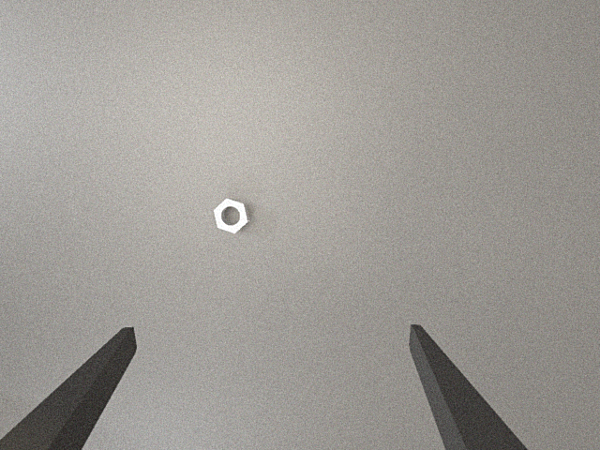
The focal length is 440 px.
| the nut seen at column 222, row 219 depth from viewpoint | 23.7 cm. |
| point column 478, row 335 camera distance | 24.2 cm. |
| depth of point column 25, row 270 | 25.5 cm. |
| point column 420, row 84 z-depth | 22.8 cm. |
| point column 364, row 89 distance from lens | 23.0 cm. |
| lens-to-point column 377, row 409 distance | 25.0 cm. |
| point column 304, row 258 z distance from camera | 24.3 cm. |
